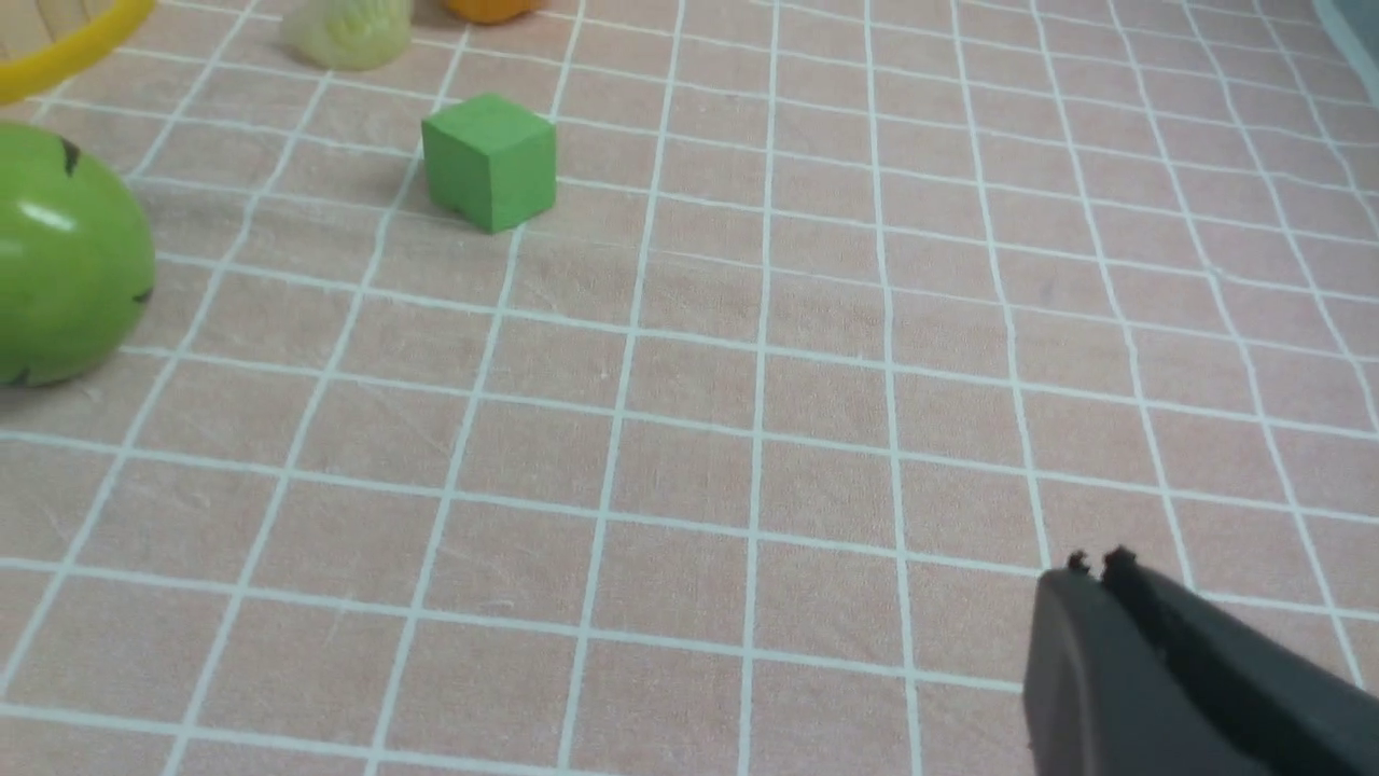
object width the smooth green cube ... 0.048 meters.
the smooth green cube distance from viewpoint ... 0.347 meters.
